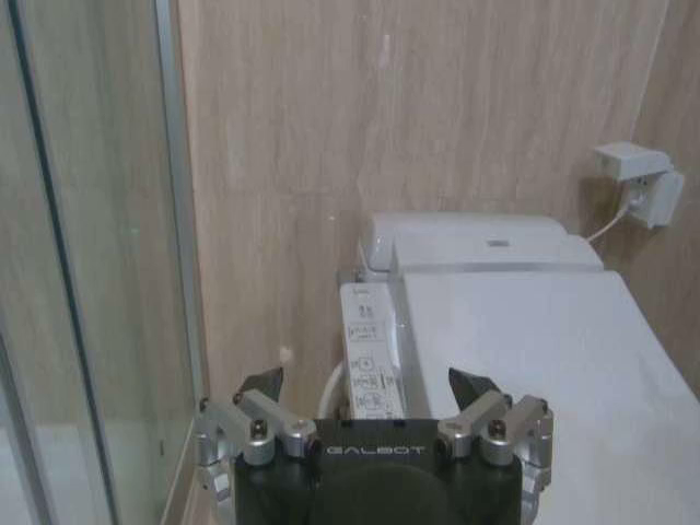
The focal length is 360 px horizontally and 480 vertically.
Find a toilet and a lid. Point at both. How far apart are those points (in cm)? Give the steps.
Toilet: pixel (501, 298), depth ~ 56.0 cm
Lid: pixel (564, 338), depth ~ 52.4 cm
Offset across the image ~ 9.1 cm
Depth offset = 56.0 - 52.4 = 3.6 cm
Straight-line distance = sqrt(offset across the image**2 + depth offset**2) = sqrt(9.1**2 + 3.6**2) = 9.8 cm
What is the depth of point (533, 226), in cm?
73.2
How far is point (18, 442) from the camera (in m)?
0.397
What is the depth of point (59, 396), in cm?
43.2
